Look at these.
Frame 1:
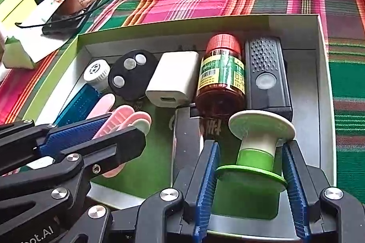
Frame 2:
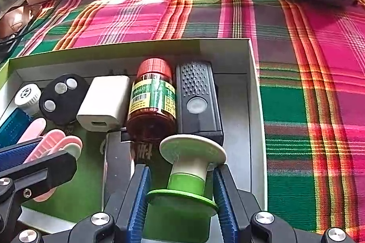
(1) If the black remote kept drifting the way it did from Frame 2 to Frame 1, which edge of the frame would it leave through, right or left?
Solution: Right.
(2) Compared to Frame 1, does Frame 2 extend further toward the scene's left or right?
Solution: Right.
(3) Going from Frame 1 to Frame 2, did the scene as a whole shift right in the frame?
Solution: No.
